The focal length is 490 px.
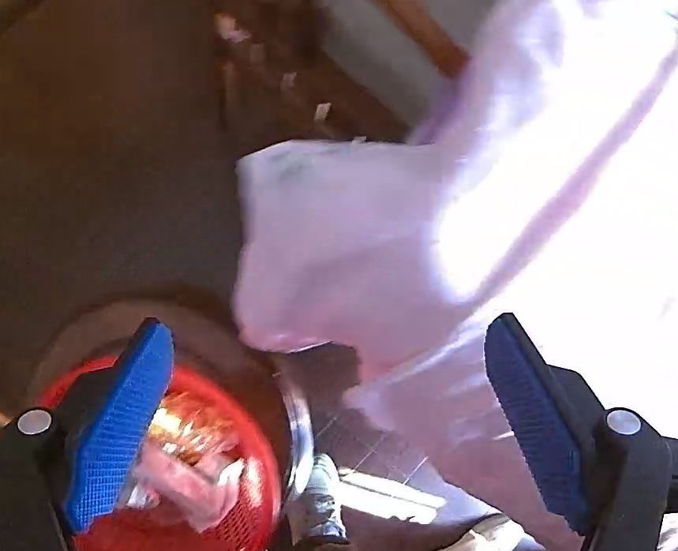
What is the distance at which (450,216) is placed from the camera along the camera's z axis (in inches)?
7.44

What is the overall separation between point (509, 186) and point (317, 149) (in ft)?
0.312

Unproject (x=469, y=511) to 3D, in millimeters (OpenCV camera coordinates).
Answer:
(270, 507, 916)

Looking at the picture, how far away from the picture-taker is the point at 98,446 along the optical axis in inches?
3.03

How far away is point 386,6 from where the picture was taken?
0.385 metres

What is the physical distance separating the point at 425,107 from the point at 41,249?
81.7cm

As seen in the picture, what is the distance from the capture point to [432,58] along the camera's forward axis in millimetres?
392

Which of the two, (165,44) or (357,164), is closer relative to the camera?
(357,164)

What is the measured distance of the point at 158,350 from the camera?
11.0cm

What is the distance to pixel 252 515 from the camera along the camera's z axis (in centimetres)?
36.9

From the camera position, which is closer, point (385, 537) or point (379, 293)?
point (379, 293)

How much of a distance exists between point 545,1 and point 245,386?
0.462 metres

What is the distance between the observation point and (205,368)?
510 mm

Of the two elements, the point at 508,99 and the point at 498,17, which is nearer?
the point at 508,99

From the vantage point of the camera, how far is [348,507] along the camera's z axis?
0.879m

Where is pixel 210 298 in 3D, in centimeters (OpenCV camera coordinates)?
(-16.3, 3.2, 60.8)

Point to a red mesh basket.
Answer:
[179, 544]
